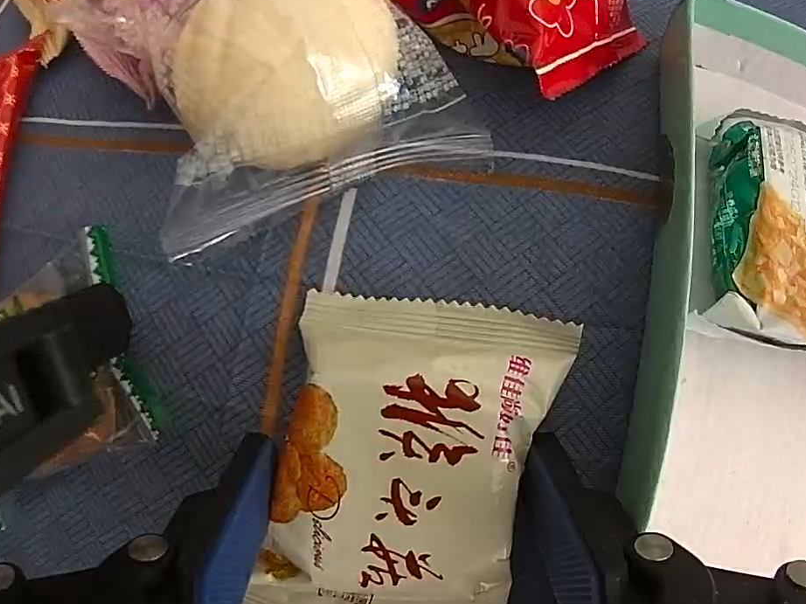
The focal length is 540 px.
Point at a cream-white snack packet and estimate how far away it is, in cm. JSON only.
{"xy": [417, 413], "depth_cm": 11.1}
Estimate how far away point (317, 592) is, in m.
0.111
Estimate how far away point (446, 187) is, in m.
0.139
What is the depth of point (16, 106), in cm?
14.7
